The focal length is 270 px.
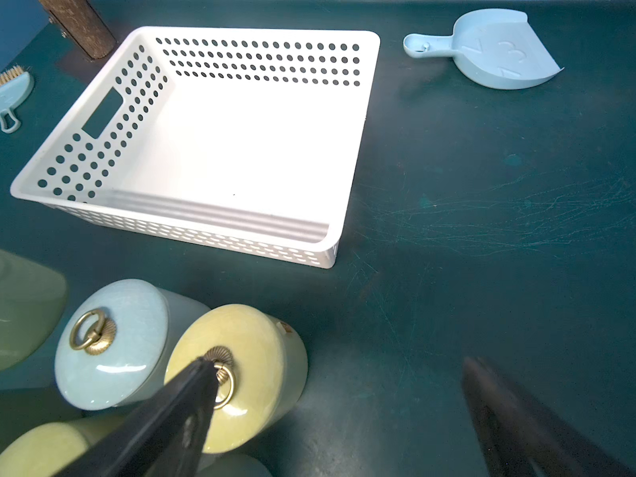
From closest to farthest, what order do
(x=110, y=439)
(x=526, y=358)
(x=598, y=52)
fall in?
(x=110, y=439) < (x=526, y=358) < (x=598, y=52)

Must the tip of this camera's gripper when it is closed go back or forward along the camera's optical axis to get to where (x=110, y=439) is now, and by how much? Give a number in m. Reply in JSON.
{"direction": "back", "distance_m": 0.032}

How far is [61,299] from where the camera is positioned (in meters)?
0.237

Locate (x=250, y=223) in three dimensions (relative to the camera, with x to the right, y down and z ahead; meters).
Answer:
(-0.080, -0.018, 0.328)

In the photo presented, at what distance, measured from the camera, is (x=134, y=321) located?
204 millimetres

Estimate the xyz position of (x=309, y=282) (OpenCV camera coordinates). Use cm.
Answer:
(-0.8, 4.4, 28.9)

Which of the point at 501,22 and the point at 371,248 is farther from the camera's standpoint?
the point at 501,22

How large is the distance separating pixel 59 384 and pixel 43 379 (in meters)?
0.138

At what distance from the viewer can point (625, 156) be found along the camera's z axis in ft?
0.957

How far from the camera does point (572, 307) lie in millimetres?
242

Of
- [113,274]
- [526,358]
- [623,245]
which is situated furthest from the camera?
[113,274]

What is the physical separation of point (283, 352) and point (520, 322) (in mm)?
222

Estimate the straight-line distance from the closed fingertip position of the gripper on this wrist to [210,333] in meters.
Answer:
0.125

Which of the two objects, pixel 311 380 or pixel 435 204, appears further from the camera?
pixel 435 204

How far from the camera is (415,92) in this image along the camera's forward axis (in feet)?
1.225

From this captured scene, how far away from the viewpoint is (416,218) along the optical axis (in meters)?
0.299

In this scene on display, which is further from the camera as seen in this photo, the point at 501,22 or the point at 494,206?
the point at 501,22

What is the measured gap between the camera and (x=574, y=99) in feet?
1.087

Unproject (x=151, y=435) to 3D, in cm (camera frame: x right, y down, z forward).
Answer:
(-4.0, 4.5, 6.9)

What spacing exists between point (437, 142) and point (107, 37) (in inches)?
23.01

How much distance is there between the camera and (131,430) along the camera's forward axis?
0.067 meters

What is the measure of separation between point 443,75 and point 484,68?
0.175 feet

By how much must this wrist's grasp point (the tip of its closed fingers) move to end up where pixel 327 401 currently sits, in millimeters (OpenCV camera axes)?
(3, 89, 149)

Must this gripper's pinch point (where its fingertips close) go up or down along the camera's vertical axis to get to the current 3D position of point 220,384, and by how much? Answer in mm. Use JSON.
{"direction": "down", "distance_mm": 37}

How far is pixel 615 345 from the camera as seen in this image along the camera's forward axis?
22.6cm

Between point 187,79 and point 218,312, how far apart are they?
1.252 ft

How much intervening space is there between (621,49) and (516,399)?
569 mm
